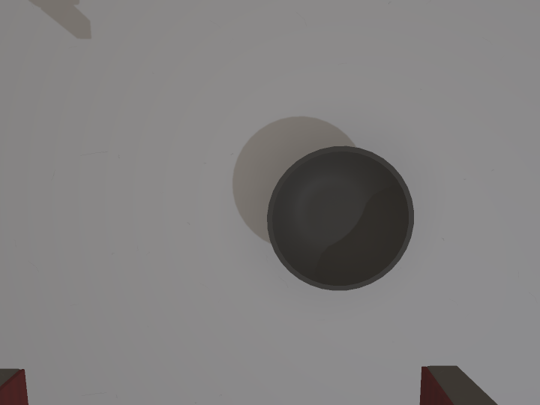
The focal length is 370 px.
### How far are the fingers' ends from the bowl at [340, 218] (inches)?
Roughly 7in.

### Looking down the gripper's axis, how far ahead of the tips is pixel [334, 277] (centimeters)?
Roughly 15cm.

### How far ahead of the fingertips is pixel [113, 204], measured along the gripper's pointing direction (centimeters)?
Roughly 17cm.

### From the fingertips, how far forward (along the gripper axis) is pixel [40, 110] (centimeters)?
Roughly 17cm.

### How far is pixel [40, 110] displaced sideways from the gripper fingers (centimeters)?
Left by 13cm.

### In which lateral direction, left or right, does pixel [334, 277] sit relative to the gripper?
Right.

